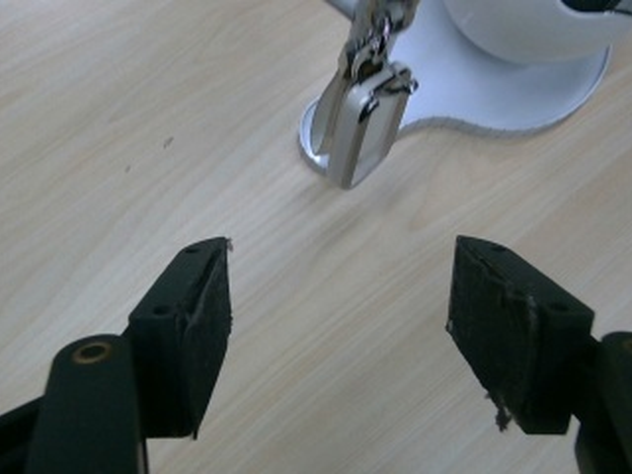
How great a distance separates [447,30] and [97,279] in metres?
0.30

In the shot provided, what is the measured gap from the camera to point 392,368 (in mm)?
282

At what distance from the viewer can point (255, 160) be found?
0.30m

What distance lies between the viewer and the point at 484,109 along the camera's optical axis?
303mm

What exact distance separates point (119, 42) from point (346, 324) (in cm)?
26.0

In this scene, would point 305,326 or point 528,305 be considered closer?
point 528,305

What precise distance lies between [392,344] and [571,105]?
21.1cm

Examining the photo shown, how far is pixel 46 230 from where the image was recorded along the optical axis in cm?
28.5

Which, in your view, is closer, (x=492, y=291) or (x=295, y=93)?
(x=492, y=291)

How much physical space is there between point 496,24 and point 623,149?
14.9cm

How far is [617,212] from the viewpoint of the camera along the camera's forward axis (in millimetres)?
309

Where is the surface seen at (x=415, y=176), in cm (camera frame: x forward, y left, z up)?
(30.5, -7.0, 4.3)

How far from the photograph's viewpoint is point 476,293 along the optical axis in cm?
9.1

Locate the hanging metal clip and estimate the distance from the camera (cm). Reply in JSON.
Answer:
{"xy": [364, 123], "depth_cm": 20.8}

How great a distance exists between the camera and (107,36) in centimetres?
30.9

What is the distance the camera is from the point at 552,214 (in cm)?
30.6

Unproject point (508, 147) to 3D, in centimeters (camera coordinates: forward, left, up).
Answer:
(31.2, -13.9, 6.5)

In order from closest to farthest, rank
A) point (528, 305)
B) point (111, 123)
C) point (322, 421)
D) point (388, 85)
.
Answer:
point (528, 305) → point (388, 85) → point (322, 421) → point (111, 123)
